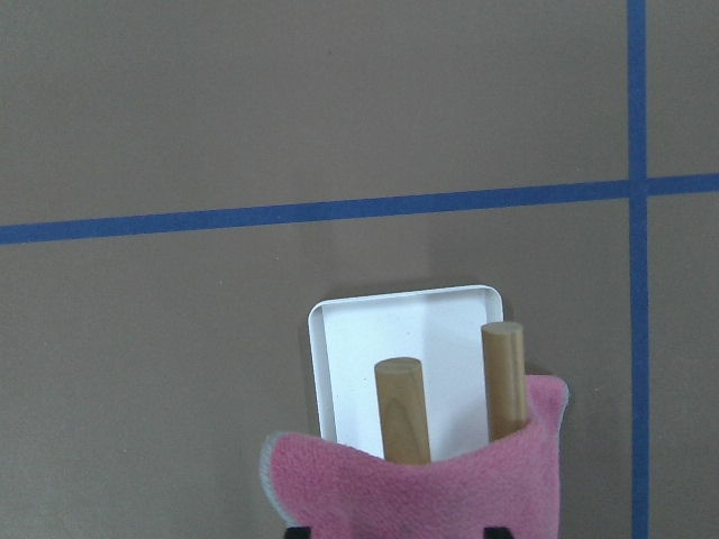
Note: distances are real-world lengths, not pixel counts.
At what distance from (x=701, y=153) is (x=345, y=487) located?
0.265 meters

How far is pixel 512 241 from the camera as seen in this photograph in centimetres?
28.8

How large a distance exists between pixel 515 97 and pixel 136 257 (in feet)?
0.725

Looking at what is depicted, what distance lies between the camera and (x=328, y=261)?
0.287 m

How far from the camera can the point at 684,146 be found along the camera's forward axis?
0.284 meters

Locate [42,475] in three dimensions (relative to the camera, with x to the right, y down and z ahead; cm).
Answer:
(-18.2, 11.6, 29.7)

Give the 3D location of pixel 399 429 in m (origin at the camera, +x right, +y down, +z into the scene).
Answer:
(0.012, 0.047, 0.156)

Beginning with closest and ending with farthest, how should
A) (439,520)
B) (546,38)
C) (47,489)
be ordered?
(439,520), (546,38), (47,489)

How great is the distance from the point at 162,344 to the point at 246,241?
0.243ft

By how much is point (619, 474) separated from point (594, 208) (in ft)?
0.517

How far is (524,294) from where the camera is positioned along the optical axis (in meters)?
0.292

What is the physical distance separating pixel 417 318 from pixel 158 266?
0.473 feet

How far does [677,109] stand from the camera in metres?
0.282

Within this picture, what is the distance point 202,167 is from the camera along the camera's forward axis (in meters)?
0.278

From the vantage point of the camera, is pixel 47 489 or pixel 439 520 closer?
pixel 439 520

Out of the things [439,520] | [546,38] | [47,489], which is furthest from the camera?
[47,489]

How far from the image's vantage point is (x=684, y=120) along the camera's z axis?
0.283 meters

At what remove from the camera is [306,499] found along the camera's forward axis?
0.158 meters

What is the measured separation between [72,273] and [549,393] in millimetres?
267

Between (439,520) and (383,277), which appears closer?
(439,520)

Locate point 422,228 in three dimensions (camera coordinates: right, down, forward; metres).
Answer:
(0.034, -0.024, 0.286)

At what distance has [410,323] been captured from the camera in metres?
0.292

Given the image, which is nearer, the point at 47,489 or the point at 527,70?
the point at 527,70
